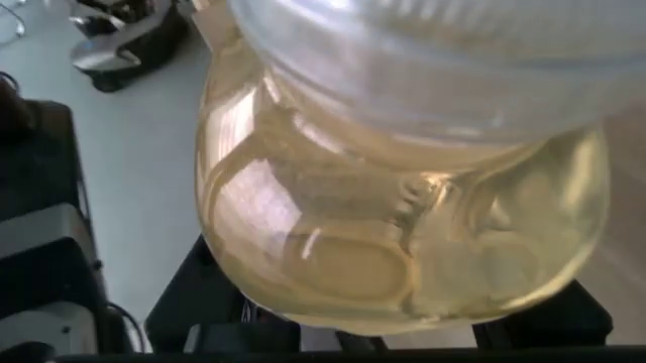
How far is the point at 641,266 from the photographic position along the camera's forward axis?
362 millimetres

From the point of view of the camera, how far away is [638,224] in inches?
15.12

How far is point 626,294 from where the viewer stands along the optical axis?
0.351 metres

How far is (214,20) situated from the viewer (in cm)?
73.8

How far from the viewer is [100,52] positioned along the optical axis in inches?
53.98

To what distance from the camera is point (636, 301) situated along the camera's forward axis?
346 millimetres

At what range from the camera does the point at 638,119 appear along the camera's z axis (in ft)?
1.459

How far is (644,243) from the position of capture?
1.223 feet
